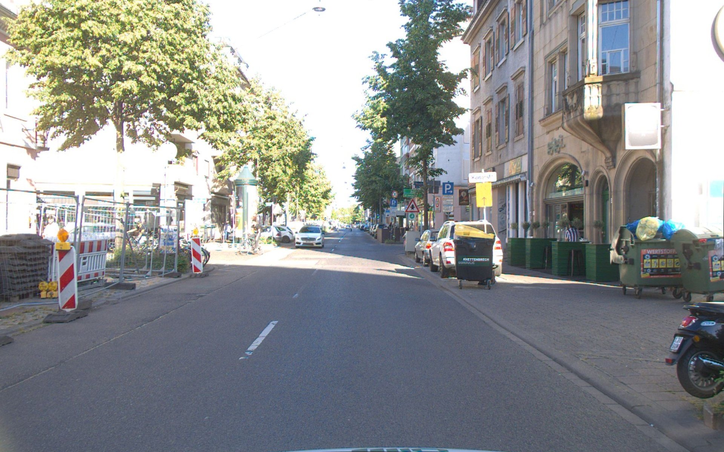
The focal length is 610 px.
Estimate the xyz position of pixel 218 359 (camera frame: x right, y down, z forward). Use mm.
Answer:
(-1735, 1517, 7068)

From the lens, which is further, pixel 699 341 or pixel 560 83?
pixel 560 83

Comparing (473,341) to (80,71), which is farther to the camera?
(80,71)

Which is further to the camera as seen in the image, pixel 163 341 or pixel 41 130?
pixel 41 130

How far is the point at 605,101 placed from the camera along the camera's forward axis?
51.0 ft

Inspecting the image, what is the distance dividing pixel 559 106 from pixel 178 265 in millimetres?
13668

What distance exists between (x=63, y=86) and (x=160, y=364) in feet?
52.8

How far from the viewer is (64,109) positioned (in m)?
20.7

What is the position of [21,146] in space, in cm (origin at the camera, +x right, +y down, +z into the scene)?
(-1284, -267, 2256)

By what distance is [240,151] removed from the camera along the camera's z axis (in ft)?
150

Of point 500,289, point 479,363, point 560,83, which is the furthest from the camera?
point 560,83

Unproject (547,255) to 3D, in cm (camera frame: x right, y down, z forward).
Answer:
(624, 108, 2115)

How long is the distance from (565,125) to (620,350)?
11.0 m

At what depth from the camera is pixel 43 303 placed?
1196 centimetres

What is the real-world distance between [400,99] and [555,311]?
1859cm

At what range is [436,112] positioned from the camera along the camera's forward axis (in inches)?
1045

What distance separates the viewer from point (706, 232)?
11591mm

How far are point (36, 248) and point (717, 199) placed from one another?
1476 cm

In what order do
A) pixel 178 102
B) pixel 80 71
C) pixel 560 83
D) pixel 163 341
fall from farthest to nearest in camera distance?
pixel 560 83 → pixel 178 102 → pixel 80 71 → pixel 163 341

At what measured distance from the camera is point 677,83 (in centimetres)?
1392

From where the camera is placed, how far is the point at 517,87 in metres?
26.3

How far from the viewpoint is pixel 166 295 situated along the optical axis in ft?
45.2

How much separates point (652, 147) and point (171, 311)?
435 inches
